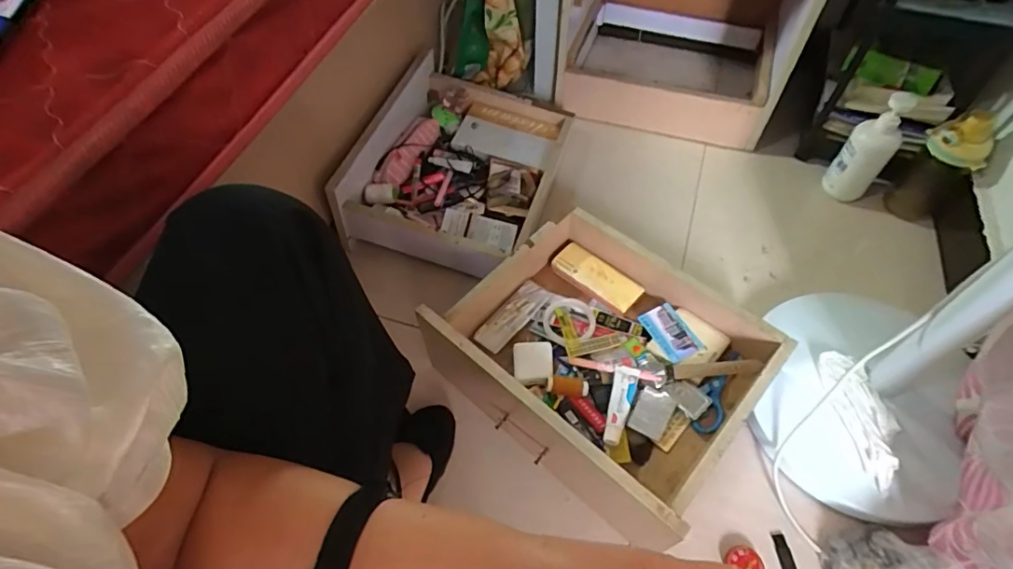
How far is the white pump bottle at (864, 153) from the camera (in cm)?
91.7
